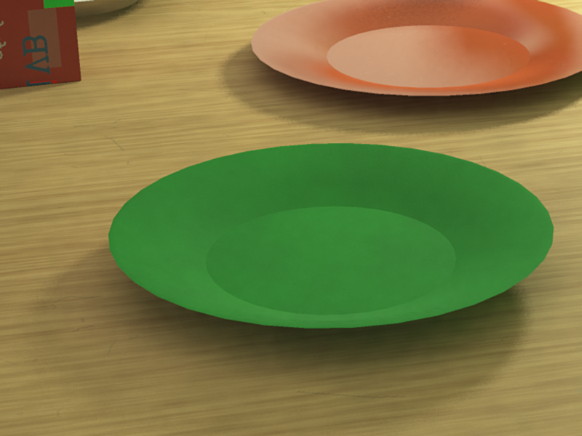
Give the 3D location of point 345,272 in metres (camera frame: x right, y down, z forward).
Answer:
(0.025, 0.025, 0.676)

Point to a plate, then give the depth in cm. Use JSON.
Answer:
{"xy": [423, 45], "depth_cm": 99.4}

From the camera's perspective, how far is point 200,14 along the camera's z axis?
109.4 cm

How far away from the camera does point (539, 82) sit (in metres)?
0.88

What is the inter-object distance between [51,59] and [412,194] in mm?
311

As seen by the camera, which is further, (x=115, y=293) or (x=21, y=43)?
(x=21, y=43)

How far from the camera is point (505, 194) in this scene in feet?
2.35

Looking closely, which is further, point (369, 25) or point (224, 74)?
point (369, 25)

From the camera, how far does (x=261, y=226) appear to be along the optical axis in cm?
72.6

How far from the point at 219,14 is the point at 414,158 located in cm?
37.2

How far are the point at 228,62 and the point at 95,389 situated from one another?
1.410 ft

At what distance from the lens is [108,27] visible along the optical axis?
106.9 centimetres

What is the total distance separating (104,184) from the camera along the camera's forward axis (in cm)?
79.2

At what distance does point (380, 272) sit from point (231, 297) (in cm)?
7.3

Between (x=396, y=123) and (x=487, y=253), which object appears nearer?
(x=487, y=253)

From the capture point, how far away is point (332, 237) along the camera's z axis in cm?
71.2

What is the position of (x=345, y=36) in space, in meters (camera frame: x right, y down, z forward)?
(0.038, -0.127, 1.016)

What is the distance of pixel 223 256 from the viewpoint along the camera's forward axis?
0.69 m
